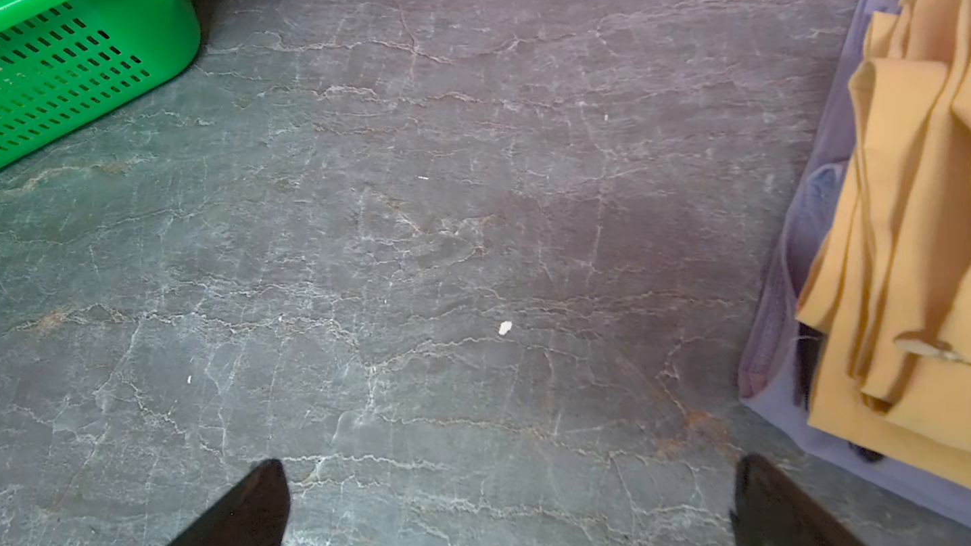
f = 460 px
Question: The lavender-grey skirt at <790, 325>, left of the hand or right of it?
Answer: Right

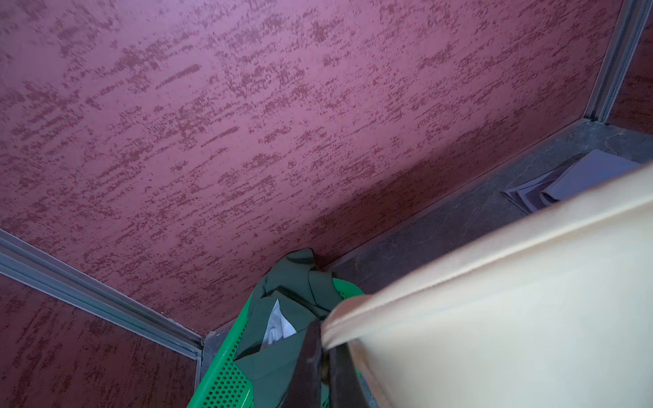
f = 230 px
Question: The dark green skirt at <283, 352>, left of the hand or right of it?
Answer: Left

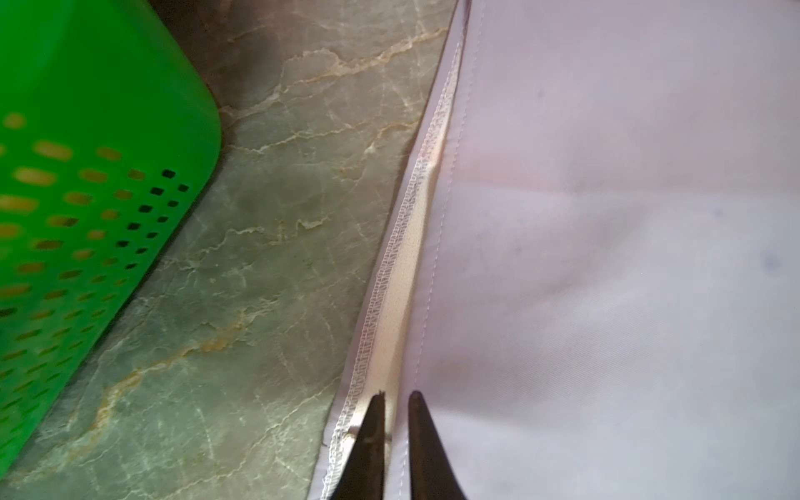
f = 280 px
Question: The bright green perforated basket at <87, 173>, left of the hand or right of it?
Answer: Left

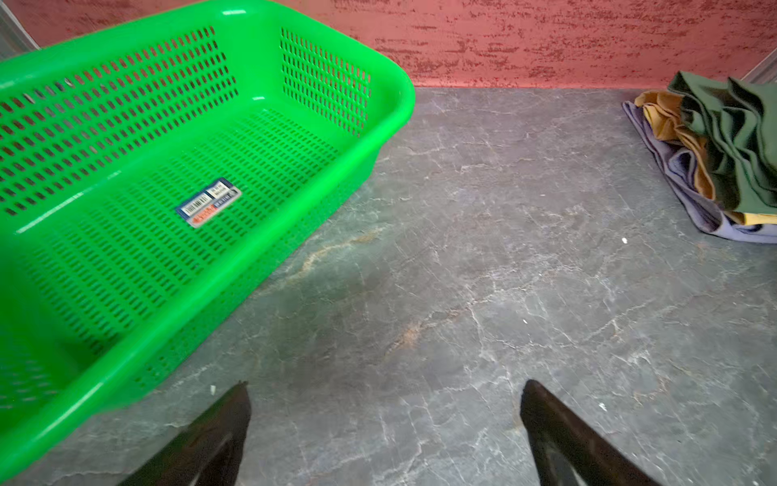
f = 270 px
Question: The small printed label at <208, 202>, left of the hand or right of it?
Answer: Left

